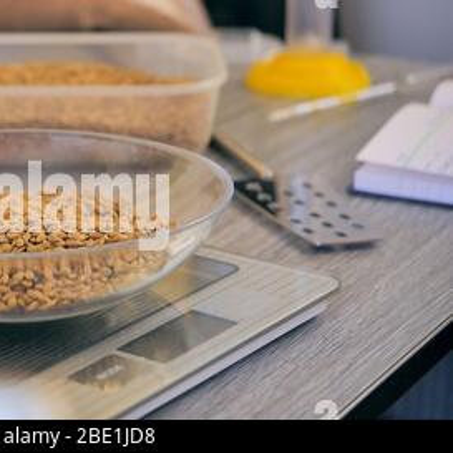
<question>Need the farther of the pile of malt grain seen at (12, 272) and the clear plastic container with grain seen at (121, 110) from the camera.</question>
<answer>The clear plastic container with grain</answer>
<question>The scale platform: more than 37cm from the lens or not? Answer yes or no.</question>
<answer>Yes</answer>
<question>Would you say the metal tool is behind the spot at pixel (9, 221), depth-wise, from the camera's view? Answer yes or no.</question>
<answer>Yes</answer>
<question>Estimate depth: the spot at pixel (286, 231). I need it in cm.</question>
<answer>97.8cm</answer>
